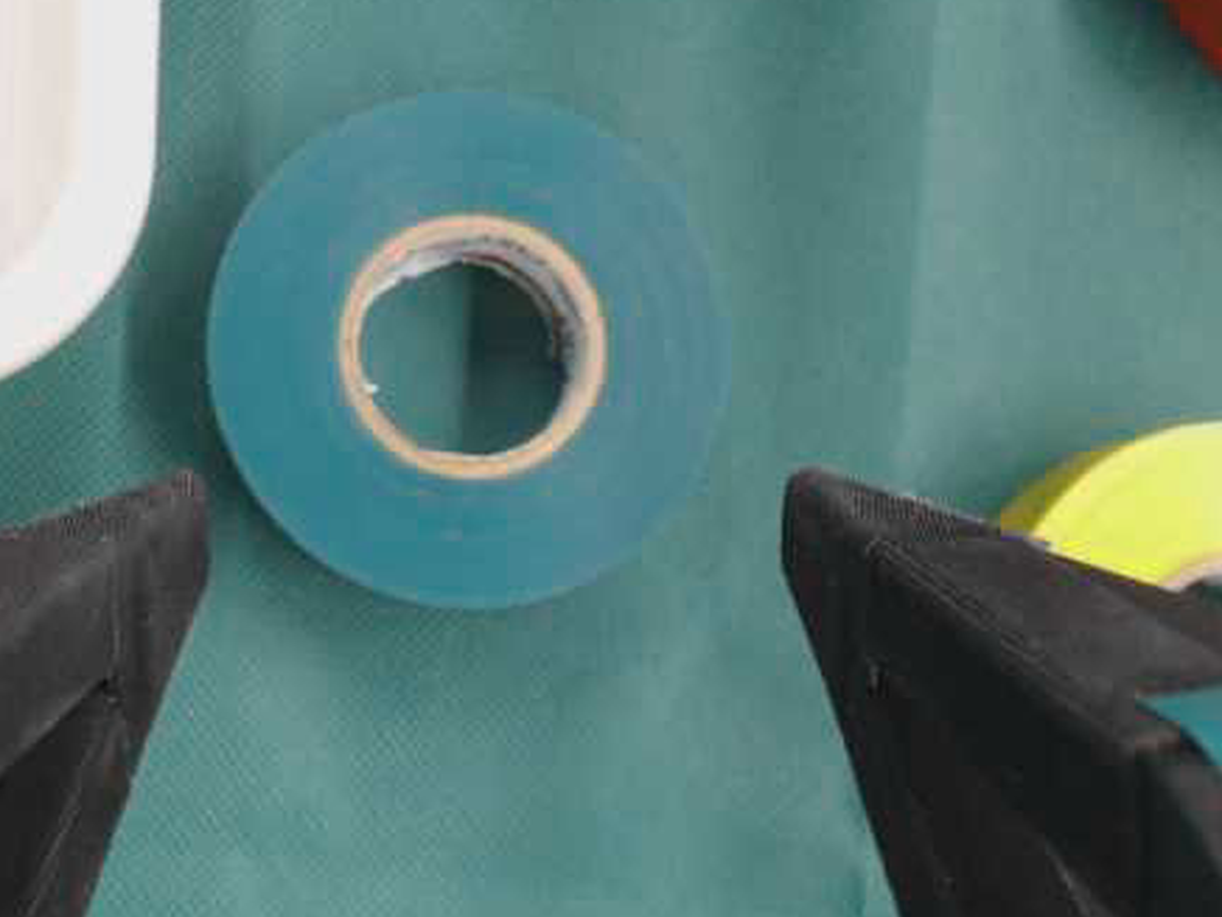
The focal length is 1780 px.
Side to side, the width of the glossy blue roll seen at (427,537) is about 7 centimetres.
